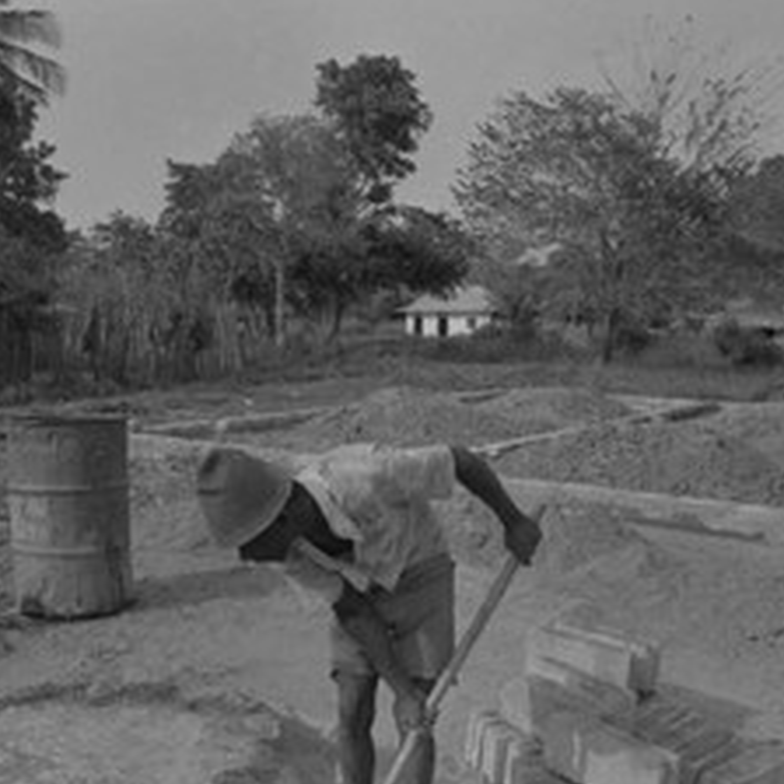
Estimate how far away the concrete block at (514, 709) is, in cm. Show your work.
Opposite edges: (516, 677), (526, 734)
True size: about 20.9 cm
Size in the image = sqrt((526 - 516)^2 + (734 - 677)^2) = 58 px
Focal length: about 950 px
Depth = focal length * true size / size in the image = 950 * 20.9 / 58 = 342.3 cm
